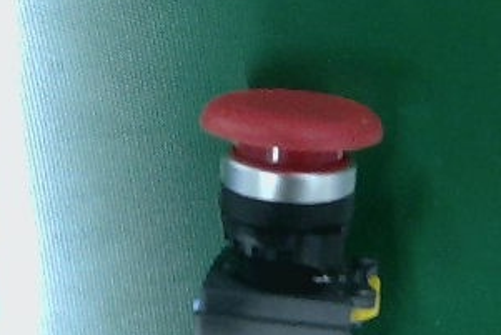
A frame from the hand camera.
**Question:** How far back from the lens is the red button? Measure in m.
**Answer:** 0.161

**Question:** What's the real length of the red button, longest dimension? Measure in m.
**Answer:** 0.040

